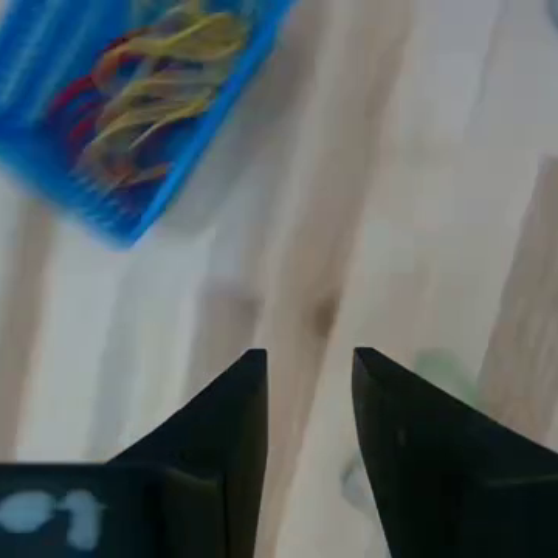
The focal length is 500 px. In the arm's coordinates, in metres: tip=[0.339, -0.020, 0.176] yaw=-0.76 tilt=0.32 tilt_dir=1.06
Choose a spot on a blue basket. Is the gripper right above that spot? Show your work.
Blue basket: at (53, 33)
Spot straight below the gripper: (312, 304)
Gap right in the picture ≈ -0.135 m
Gap up in the picture ≈ 0.143 m
Picture right, in the arm's axes = (cos(yaw), sin(yaw)) = (cos(-0.76), sin(-0.76)) = (0.725, -0.689)
Picture up, in the arm's axes = (-sin(yaw), cos(yaw)) = (0.689, 0.725)
Move = gap right × picture right + gap up × picture up = -0.135 × (0.725, -0.689) + 0.143 × (0.689, 0.725) = (0.001, 0.197) m
Target = tip + move = (0.339, -0.020) + (0.001, 0.197) = (0.340, 0.177) m
Distance to move = √(0.001² + 0.197²) = 0.197 m
Lined up (within 0.02 m)? 0.197 ≥ 0.02, so no
